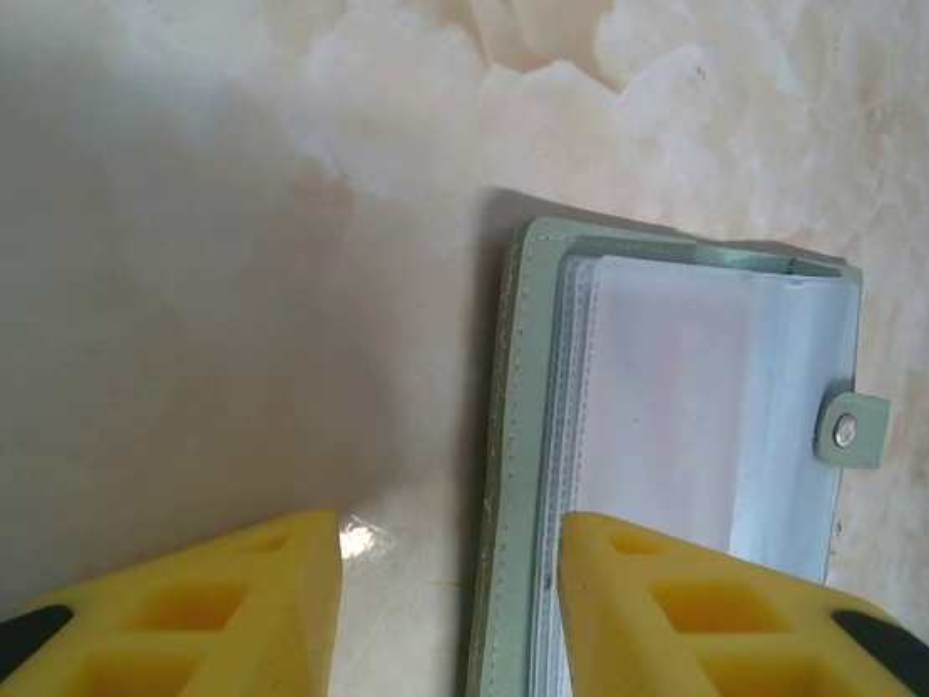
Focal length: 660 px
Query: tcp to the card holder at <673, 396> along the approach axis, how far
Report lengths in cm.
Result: Around 4.3 cm
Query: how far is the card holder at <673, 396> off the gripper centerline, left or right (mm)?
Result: Right 46 mm
